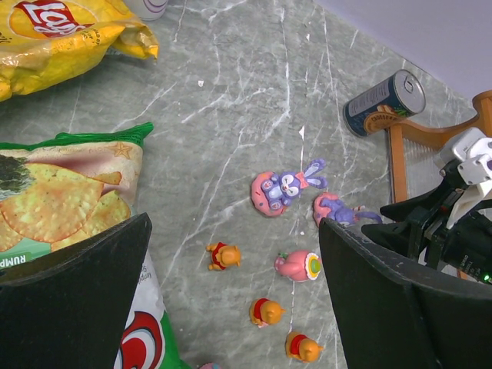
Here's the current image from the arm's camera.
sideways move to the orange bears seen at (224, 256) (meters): left 0.02
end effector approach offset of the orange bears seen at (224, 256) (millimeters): 71
